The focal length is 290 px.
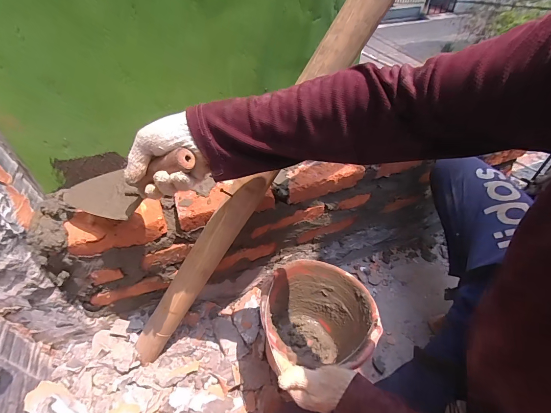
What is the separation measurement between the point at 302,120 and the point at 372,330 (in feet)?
1.330

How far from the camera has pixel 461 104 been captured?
9.76 inches

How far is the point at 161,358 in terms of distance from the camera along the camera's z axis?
0.648m

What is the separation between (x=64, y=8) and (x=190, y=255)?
40.4 cm

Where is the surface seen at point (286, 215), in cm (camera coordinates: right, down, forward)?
(2.6, 2.0, 67.3)

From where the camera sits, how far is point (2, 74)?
41.5 centimetres

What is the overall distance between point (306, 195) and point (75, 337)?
588 millimetres

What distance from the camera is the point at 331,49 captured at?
1.313ft

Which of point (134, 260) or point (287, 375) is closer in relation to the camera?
point (287, 375)

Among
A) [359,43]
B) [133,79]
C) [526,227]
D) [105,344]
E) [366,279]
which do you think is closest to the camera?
[526,227]

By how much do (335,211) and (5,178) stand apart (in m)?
0.643

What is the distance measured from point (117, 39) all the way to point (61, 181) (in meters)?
0.281

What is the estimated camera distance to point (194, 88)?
0.531 metres

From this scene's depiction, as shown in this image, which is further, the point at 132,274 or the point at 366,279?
the point at 366,279

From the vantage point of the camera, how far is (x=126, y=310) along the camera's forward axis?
2.151ft

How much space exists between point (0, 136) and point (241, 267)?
510 millimetres

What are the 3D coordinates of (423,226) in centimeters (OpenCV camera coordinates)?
(45.9, 6.1, 90.2)

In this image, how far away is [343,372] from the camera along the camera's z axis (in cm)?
42.4

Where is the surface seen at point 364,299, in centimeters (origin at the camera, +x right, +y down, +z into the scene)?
(18.6, 19.6, 61.2)

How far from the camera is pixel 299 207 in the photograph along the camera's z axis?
67.4 centimetres

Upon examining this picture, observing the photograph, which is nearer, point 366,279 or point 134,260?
point 134,260

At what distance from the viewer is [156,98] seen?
514mm

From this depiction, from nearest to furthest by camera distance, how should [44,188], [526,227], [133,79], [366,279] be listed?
[526,227], [133,79], [44,188], [366,279]
